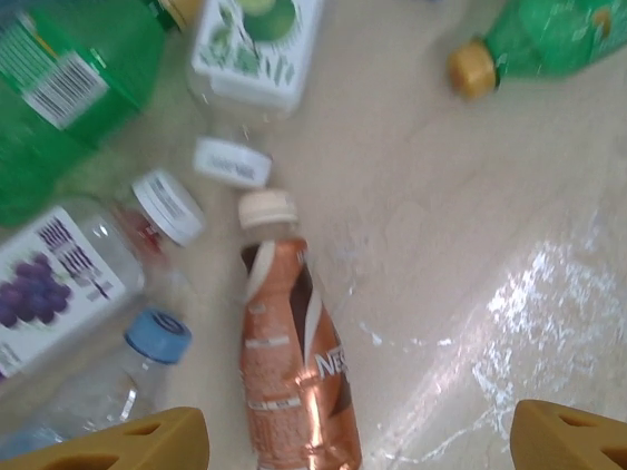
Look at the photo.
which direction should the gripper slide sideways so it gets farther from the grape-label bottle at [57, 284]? right
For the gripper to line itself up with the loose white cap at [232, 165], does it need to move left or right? left
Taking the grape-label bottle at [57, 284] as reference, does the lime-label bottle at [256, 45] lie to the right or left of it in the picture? right
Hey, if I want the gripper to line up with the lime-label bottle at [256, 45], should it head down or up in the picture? up
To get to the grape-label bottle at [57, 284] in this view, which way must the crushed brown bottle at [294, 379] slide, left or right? left
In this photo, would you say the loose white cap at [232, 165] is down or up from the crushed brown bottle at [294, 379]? up
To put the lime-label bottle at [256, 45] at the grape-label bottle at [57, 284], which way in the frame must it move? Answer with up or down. down
